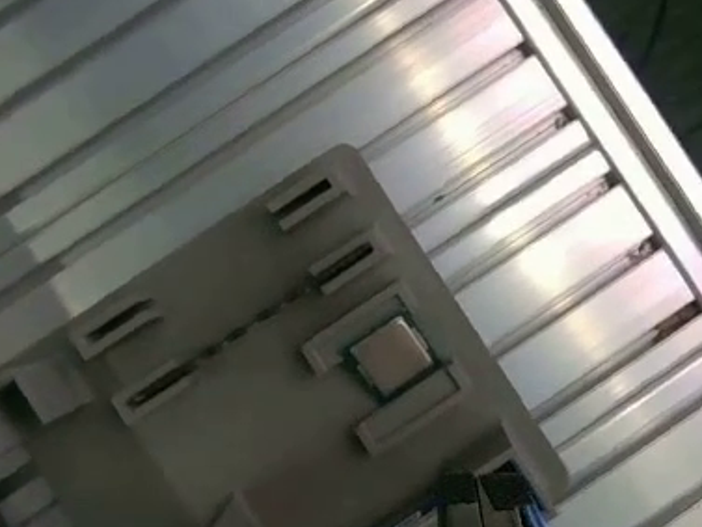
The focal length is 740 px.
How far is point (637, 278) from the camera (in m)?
0.380
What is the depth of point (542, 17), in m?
0.381
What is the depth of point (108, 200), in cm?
37.2
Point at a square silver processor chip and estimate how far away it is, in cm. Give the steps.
Location: (391, 356)
Edge pixels: (363, 375), (421, 337)
Size in pixels = √((421 − 363)² + (375 − 337)²) = 69 px
Physical size ≈ 3.3 cm
Distance from the camera = focal length × physical size ÷ size in pixels = 740 × 3.3 ÷ 69 = 35.4 cm
